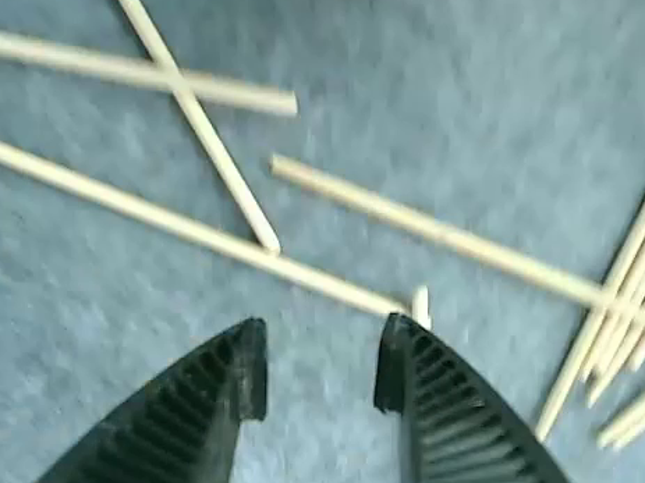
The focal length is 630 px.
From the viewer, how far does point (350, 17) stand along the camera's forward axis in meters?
0.221

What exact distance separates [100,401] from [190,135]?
98mm

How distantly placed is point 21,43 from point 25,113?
2.2 cm

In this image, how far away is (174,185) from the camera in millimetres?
216

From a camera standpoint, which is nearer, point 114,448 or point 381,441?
point 114,448

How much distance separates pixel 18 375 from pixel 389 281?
13.3cm

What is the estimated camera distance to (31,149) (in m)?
0.205

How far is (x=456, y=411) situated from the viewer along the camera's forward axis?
10.0 centimetres

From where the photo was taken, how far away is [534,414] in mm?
259

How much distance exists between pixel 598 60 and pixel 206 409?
0.696 ft

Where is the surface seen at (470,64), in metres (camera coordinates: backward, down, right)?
(-0.233, -0.066, 0.055)

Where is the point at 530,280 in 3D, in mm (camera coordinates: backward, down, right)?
(-249, 15, 82)

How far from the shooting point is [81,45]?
20.4 cm

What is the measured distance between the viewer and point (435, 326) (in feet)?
0.799

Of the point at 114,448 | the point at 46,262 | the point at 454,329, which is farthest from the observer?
the point at 454,329

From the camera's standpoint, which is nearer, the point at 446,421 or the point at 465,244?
the point at 446,421

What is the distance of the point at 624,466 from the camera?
0.272m

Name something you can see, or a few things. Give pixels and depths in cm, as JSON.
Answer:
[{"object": "chopstick", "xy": [135, 208], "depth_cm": 21.3}]
